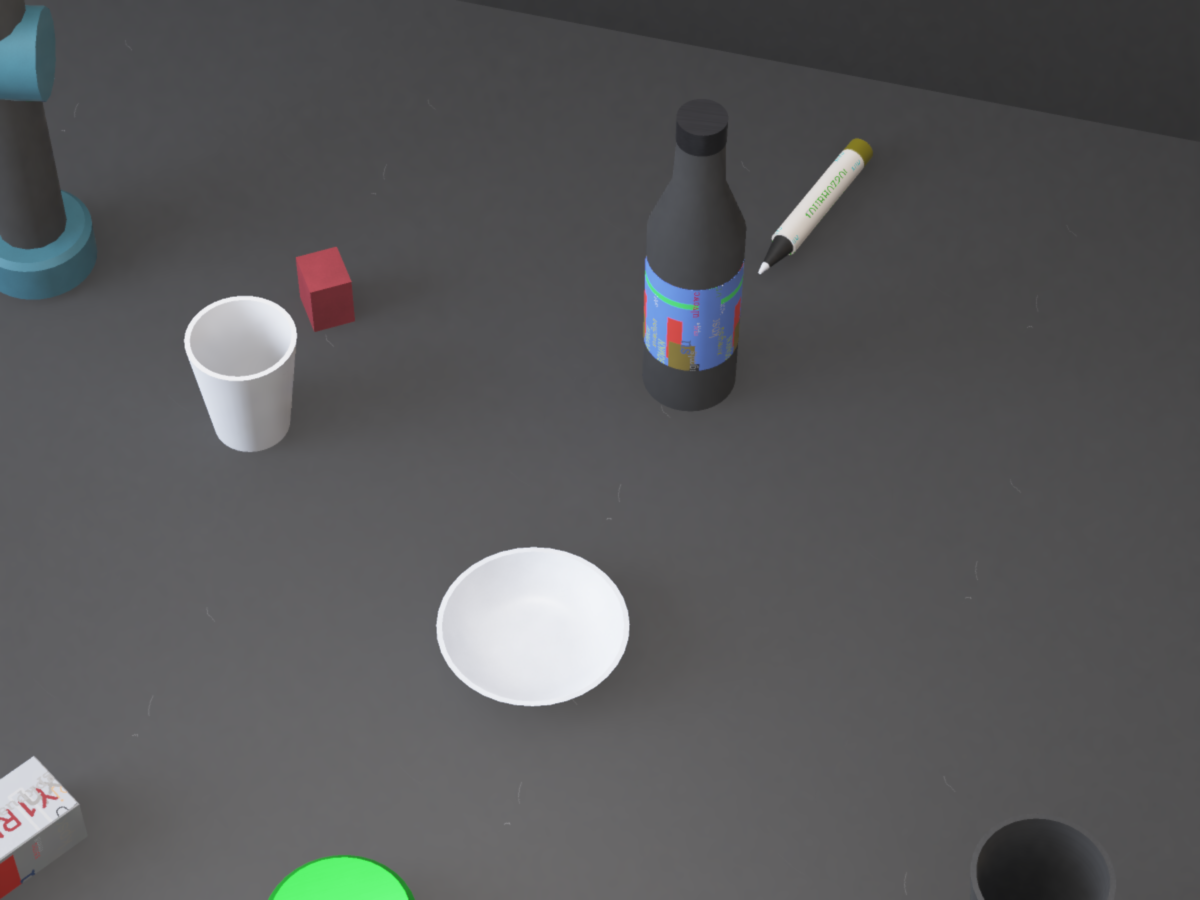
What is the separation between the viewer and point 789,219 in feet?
6.063

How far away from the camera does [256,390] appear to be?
1.686m

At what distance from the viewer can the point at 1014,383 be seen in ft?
5.851

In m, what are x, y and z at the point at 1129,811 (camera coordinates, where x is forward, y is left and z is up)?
(1.586, -0.302, -0.206)

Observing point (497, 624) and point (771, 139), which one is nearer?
point (497, 624)

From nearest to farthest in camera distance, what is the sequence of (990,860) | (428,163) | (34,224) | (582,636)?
(990,860), (582,636), (34,224), (428,163)

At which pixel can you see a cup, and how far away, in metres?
(244, 369), 1.753 metres

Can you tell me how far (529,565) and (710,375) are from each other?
6.97 inches

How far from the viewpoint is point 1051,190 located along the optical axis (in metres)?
1.890

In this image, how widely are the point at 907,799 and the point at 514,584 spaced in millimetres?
268

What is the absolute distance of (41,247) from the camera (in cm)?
180.2

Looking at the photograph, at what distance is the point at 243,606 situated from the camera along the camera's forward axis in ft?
5.478

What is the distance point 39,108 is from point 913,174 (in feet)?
1.927

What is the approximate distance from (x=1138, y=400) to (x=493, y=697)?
1.554ft

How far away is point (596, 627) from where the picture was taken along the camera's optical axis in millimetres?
1652

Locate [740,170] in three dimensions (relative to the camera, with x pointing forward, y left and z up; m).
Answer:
(1.899, -0.096, 0.191)

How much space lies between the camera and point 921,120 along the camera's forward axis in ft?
6.334

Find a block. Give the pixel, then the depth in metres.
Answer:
(325, 289), 1.778 metres

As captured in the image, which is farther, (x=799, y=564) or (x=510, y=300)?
(x=510, y=300)
